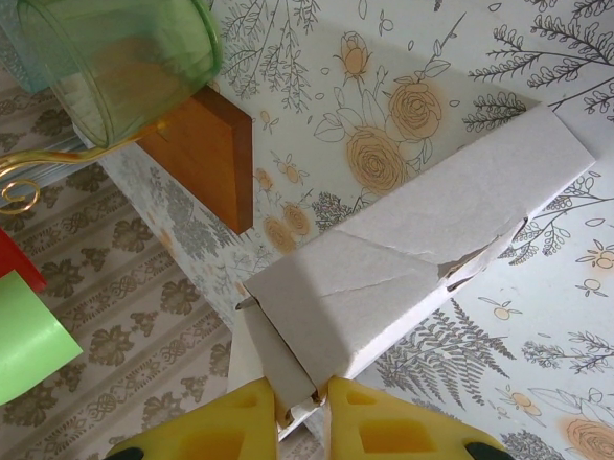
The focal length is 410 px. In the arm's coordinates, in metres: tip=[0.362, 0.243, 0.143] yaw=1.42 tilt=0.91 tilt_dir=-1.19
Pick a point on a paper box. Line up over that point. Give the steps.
Paper box: pixel (338, 300)
Going straight down, the gripper lands at: (311, 393)
Offset right in the picture ~ -0.009 m (measured parallel to the ground, though from here the point appears right of the landing spot)
Offset up in the picture ~ 0.009 m
Picture right, in the arm's axes = (cos(yaw), sin(yaw)) = (cos(1.42), sin(1.42)) = (0.150, 0.989)
Picture up, in the arm's axes = (-sin(yaw), cos(yaw)) = (-0.989, 0.150)
Move = offset right * picture right + offset up * picture up = -0.009 * (0.150, 0.989) + 0.009 * (-0.989, 0.150) = (-0.010, -0.008) m
Target = tip + move = (0.362, 0.243) + (-0.010, -0.008) = (0.352, 0.235) m
Length of the move = sqrt((-0.010)**2 + (-0.008)**2) = 0.013 m
Already lined up (within 0.02 m)? 0.013 < 0.02, so yes
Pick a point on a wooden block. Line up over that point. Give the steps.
Wooden block: pixel (203, 146)
Going straight down, the gripper lands at: (311, 393)
Offset right in the picture ~ -0.221 m
Offset up in the picture ~ -0.092 m (measured parallel to the ground, though from here the point appears above the landing spot)
Picture right, in the arm's axes = (cos(yaw), sin(yaw)) = (cos(1.42), sin(1.42)) = (0.150, 0.989)
Picture up, in the arm's axes = (-sin(yaw), cos(yaw)) = (-0.989, 0.150)
Move = offset right * picture right + offset up * picture up = -0.221 * (0.150, 0.989) + (-0.092) * (-0.989, 0.150) = (0.058, -0.232) m
Target = tip + move = (0.362, 0.243) + (0.058, -0.232) = (0.420, 0.011) m
Length of the move = sqrt(0.058**2 + (-0.232)**2) = 0.239 m
Already lined up (within 0.02 m)? 0.239 >= 0.02, so no
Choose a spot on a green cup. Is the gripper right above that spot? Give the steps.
Green cup: pixel (15, 344)
Going straight down, the gripper lands at: (311, 393)
Offset right in the picture ~ -0.204 m
Offset up in the picture ~ -0.155 m (measured parallel to the ground, though from here the point appears above the landing spot)
Picture right, in the arm's axes = (cos(yaw), sin(yaw)) = (cos(1.42), sin(1.42)) = (0.150, 0.989)
Picture up, in the arm's axes = (-sin(yaw), cos(yaw)) = (-0.989, 0.150)
Move = offset right * picture right + offset up * picture up = -0.204 * (0.150, 0.989) + (-0.155) * (-0.989, 0.150) = (0.123, -0.225) m
Target = tip + move = (0.362, 0.243) + (0.123, -0.225) = (0.485, 0.018) m
Length of the move = sqrt(0.123**2 + (-0.225)**2) = 0.256 m
Lined up (within 0.02 m)? 0.256 >= 0.02, so no
